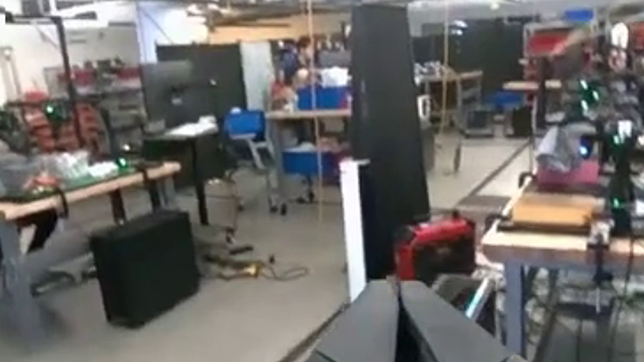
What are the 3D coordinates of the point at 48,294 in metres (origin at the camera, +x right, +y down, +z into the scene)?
(-1.633, 0.680, 3.451)

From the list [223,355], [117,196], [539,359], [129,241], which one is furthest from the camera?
[117,196]

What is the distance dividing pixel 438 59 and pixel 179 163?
8.889 ft

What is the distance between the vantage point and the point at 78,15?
4870 millimetres

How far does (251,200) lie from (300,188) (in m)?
0.694

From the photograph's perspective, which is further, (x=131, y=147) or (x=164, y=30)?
(x=164, y=30)

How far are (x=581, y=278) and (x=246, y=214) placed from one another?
11.782 feet

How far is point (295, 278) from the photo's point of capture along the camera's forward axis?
13.117 feet

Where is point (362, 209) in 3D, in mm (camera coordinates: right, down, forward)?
(227, 159, 3142)

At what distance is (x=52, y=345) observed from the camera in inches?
131.70

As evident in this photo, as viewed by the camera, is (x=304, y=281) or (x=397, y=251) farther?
(x=304, y=281)

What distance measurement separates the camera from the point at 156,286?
11.679 ft

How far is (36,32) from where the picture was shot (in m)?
4.170

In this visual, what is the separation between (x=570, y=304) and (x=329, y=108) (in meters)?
3.300

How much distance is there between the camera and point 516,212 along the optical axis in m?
2.035

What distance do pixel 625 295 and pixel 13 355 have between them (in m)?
3.302

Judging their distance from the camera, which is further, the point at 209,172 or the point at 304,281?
the point at 209,172

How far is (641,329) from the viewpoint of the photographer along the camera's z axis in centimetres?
264.9

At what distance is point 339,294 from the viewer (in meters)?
3.680

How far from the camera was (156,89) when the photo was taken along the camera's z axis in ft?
14.511

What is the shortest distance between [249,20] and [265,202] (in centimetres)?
183.6

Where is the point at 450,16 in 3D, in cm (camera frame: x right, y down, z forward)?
(120.8, -152.4, 535.5)

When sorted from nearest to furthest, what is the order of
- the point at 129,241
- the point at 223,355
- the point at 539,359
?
1. the point at 539,359
2. the point at 223,355
3. the point at 129,241
